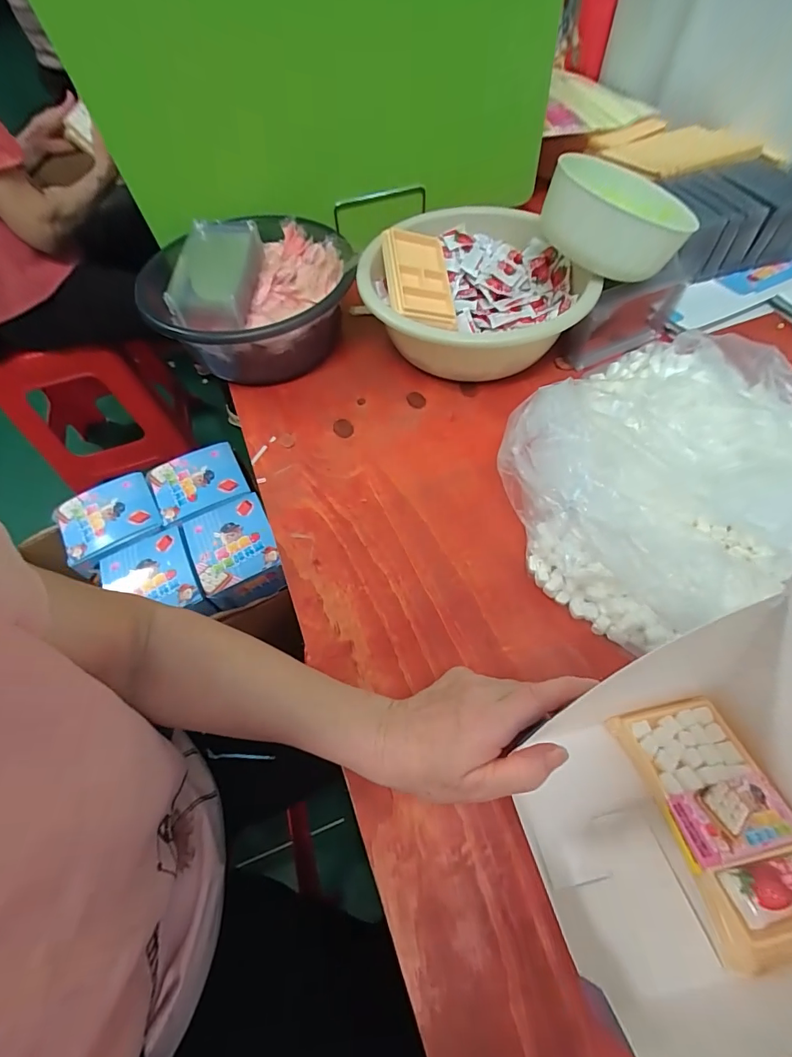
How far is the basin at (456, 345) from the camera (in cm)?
55.8
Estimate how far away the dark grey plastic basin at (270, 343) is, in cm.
57.5
